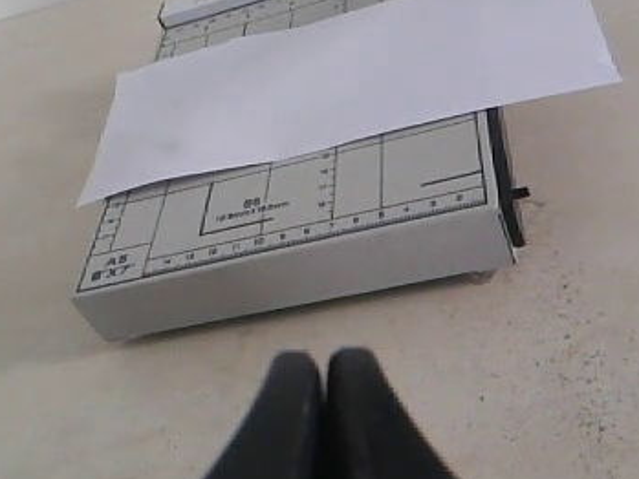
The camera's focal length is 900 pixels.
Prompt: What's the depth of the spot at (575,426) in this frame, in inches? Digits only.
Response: 11.6

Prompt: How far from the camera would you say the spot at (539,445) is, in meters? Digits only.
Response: 0.296

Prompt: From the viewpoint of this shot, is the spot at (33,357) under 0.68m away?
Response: yep

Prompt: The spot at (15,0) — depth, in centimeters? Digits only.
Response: 72.3

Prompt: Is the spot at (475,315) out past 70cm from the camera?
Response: nope

